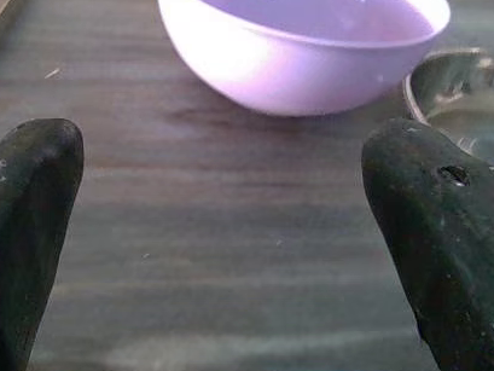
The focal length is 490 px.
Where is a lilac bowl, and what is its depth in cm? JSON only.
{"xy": [298, 15], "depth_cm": 28.2}
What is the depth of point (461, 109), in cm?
25.0
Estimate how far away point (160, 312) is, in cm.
15.6
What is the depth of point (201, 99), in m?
0.247
